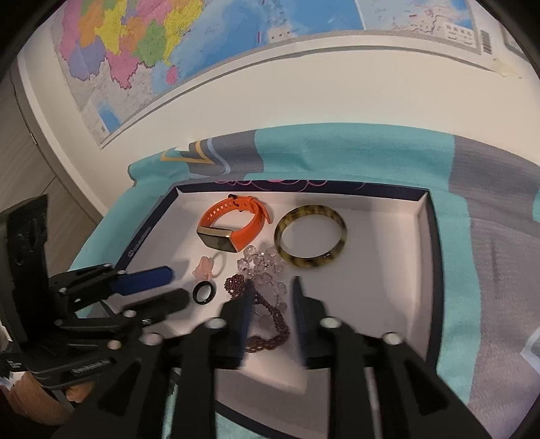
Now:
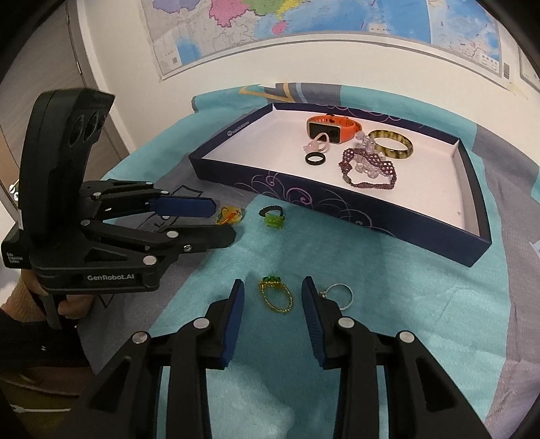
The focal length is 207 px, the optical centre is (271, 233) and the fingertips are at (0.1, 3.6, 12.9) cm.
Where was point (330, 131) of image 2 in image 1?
[220, 241]
